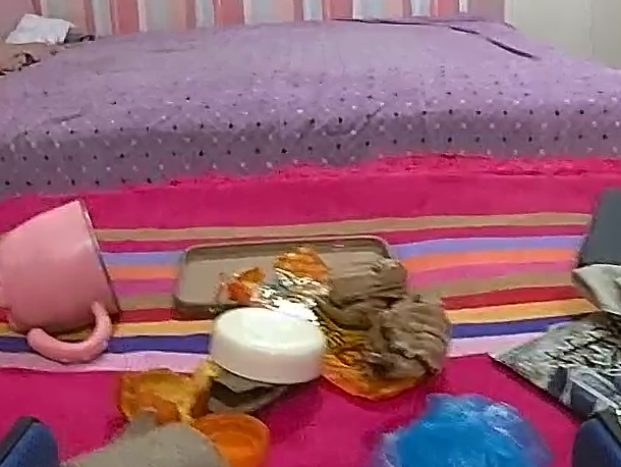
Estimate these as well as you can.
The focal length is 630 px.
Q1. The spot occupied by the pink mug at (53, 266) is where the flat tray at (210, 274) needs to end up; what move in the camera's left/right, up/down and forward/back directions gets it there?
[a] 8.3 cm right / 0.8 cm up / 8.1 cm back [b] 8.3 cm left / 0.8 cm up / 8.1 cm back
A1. [b]

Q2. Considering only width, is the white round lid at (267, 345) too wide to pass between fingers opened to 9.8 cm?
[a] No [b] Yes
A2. [a]

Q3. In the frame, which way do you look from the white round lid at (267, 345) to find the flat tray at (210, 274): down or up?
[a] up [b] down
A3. [a]

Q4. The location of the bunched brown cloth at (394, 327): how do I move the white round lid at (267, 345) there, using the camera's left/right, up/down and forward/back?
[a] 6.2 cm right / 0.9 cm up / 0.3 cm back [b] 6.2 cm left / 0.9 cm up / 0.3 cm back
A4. [a]

